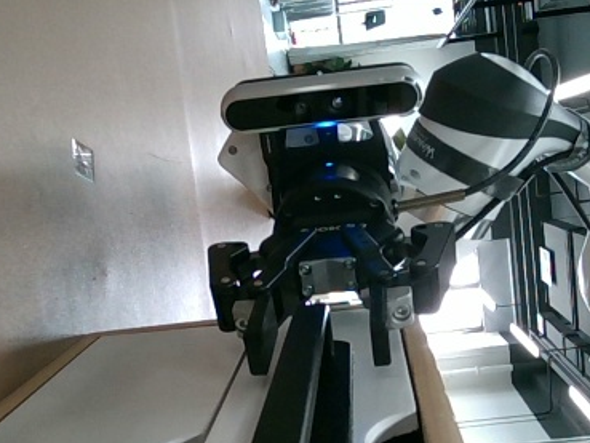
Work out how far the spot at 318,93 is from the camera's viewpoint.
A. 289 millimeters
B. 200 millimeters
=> A. 289 millimeters
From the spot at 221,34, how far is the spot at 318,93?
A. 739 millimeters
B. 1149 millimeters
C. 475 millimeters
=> A. 739 millimeters
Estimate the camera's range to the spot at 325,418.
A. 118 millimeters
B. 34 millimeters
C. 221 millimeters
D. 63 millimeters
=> C. 221 millimeters
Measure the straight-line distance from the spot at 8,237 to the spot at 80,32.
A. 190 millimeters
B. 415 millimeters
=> A. 190 millimeters
